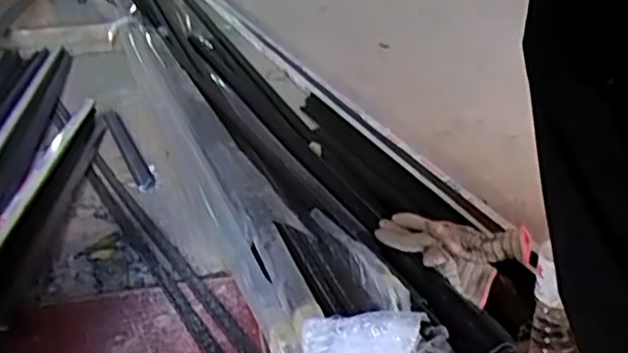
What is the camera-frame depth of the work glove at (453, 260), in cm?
90.7
